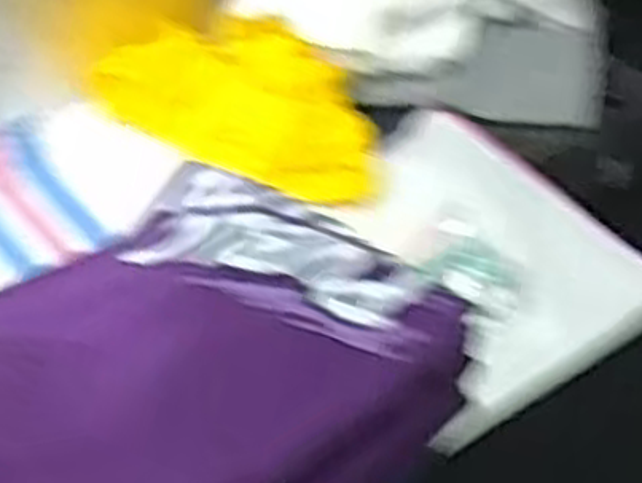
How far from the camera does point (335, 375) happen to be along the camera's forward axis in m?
0.74

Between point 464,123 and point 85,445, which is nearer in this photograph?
point 85,445

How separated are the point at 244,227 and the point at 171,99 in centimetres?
31.9

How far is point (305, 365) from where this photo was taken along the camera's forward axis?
28.96 inches

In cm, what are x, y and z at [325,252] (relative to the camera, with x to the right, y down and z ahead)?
(0.4, 0.8, 78.1)

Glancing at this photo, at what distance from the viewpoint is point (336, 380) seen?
2.415ft

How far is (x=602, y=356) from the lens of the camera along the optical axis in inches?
34.36

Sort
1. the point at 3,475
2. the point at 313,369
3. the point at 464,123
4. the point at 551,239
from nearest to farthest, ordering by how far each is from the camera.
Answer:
the point at 3,475, the point at 313,369, the point at 551,239, the point at 464,123

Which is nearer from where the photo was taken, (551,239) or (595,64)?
(551,239)

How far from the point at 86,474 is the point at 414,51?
1.649 ft

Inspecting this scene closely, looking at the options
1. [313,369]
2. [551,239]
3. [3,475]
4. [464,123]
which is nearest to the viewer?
[3,475]

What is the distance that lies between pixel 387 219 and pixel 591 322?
0.20 metres

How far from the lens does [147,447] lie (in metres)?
0.67

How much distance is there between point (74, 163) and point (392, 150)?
0.30m

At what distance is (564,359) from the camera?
86.6 cm

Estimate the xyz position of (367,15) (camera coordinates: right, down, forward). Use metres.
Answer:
(0.040, -0.188, 0.974)

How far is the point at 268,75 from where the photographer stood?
1039mm

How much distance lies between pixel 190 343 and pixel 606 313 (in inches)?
13.65

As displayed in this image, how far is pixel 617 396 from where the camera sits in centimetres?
86.0

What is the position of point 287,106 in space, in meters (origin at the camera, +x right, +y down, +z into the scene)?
(-0.028, -0.119, 1.035)

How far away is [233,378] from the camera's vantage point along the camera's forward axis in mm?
715

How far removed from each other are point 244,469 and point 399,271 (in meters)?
0.18

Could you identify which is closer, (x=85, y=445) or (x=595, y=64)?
(x=85, y=445)
